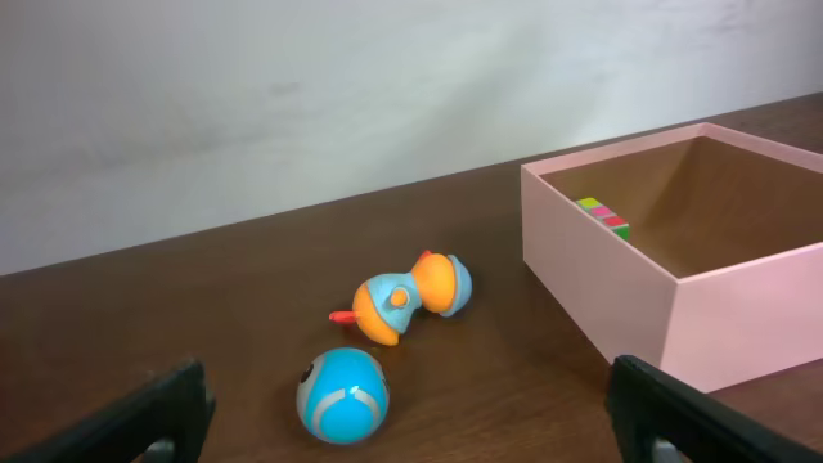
| the blue ball toy at (343, 387) sideways distance from gripper | Left by 4.0 centimeters |
| the orange-and-blue duck toy at (432, 288) horizontal side vs hand | Right |
| Wrist camera up/down from the tool axis toward the blue ball toy at (343, 387) | Down |
